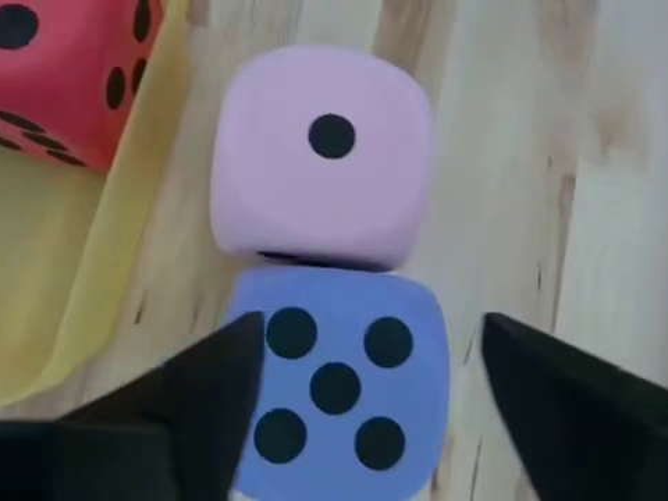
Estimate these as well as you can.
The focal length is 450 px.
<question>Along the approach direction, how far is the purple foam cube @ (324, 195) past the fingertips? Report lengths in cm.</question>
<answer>5.9 cm.</answer>
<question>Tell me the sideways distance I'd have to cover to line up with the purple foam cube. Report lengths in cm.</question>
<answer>1.4 cm to the left.</answer>
